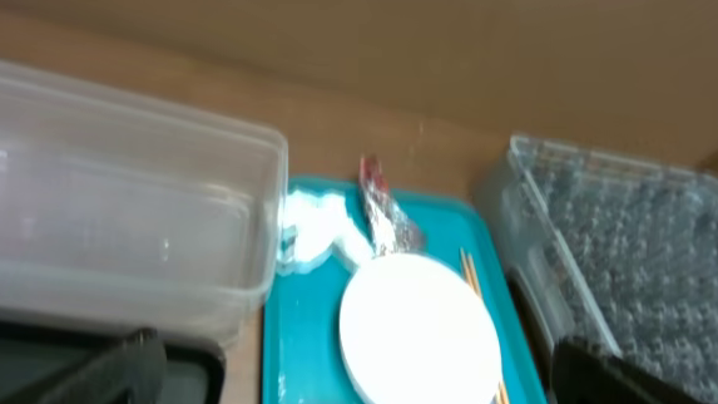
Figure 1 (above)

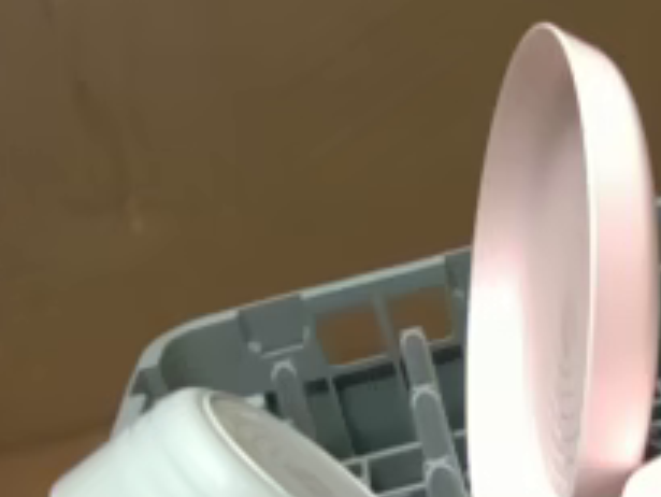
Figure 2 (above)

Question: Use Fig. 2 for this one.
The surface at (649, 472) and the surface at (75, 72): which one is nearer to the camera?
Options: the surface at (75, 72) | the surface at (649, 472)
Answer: the surface at (649, 472)

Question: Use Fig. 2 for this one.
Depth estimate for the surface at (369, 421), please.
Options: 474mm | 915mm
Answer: 474mm

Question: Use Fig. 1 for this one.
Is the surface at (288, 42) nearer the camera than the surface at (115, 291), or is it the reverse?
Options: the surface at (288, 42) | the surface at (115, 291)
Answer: the surface at (115, 291)

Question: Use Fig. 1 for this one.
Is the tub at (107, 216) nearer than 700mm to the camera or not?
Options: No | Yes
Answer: Yes

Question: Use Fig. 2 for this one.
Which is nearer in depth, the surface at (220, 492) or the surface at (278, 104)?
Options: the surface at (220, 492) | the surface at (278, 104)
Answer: the surface at (220, 492)

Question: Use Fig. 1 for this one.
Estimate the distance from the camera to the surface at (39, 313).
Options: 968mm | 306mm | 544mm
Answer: 306mm

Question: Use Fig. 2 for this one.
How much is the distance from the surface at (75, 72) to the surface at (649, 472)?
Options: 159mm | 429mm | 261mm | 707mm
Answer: 429mm

